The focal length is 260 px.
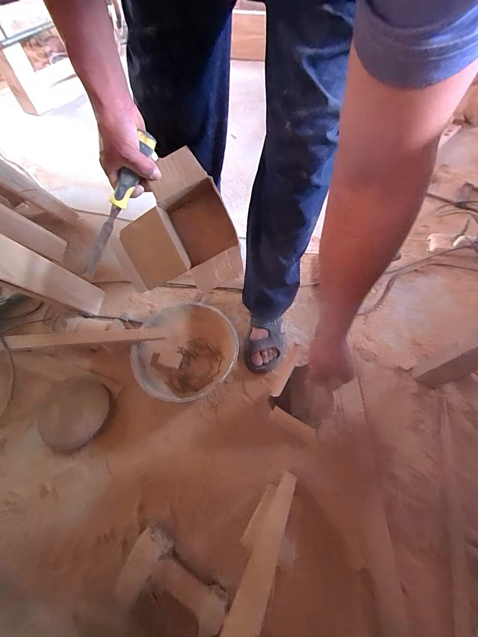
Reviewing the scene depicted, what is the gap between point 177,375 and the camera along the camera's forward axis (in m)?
0.722

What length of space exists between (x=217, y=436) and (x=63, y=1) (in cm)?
74.8

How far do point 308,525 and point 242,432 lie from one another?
0.224 m

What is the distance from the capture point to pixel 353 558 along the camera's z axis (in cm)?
51.9

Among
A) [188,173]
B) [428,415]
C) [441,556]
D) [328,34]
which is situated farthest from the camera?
[428,415]

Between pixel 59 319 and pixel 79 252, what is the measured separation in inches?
14.21

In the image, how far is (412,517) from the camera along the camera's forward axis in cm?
54.8

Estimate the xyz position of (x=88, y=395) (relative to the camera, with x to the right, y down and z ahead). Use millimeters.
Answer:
(-371, 190, 652)

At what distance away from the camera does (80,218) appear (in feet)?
3.312

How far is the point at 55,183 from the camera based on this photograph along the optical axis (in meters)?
1.196

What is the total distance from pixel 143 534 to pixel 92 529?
0.128 m

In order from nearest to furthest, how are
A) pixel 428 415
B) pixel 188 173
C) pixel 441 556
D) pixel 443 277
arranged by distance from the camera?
pixel 188 173 < pixel 441 556 < pixel 428 415 < pixel 443 277

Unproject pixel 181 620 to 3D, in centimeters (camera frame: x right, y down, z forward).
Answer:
(-10.1, 52.8, 46.3)

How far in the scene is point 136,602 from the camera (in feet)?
1.522

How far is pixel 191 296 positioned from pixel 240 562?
2.174ft

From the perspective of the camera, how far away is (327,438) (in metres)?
0.635

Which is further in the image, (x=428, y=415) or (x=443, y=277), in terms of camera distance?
(x=443, y=277)

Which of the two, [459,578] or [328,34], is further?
[459,578]

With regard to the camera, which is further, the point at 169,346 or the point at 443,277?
the point at 443,277

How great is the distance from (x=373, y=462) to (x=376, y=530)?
0.125 m

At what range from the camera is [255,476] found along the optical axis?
589 millimetres

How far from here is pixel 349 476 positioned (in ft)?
1.947

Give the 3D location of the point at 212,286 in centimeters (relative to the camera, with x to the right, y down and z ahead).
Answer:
(-4.7, -5.6, 47.0)
